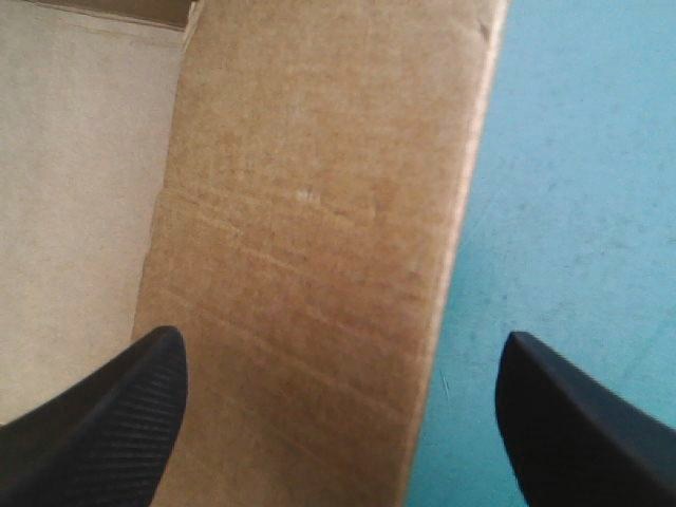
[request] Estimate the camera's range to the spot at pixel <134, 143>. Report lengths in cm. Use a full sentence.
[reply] From the lens, the spot at pixel <134, 143> is about 21.4 cm away.
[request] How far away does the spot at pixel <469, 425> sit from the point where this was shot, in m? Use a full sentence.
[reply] The distance from the camera to the spot at pixel <469, 425> is 0.214 m.
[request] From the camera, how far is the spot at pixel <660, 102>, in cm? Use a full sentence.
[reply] The range from the camera to the spot at pixel <660, 102> is 19.8 cm.
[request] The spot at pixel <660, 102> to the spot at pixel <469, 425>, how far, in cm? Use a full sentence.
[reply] Taking depth into account, the spot at pixel <660, 102> and the spot at pixel <469, 425> are 14.5 cm apart.
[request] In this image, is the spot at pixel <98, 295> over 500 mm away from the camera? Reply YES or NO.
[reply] NO
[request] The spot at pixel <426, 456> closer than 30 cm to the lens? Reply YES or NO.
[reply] YES
